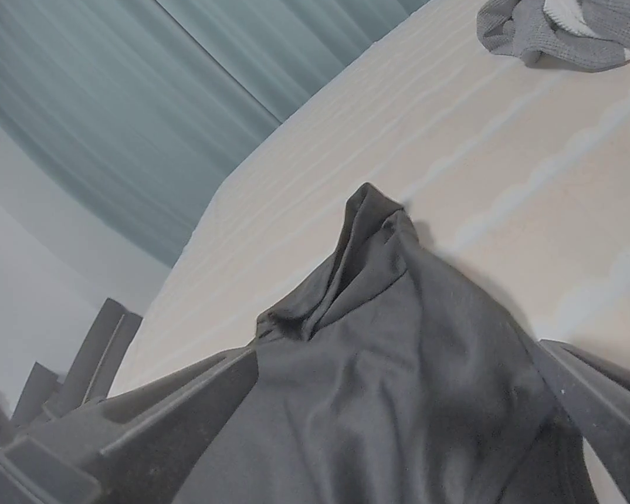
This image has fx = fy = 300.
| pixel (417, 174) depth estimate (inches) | 9.3 |
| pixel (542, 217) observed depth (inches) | 5.0 |
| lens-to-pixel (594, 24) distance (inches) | 4.4 |
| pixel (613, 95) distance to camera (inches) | 4.4 |
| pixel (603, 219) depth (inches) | 3.9 |
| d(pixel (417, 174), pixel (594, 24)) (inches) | 7.2 |
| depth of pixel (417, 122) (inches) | 11.4 |
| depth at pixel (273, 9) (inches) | 42.0 |
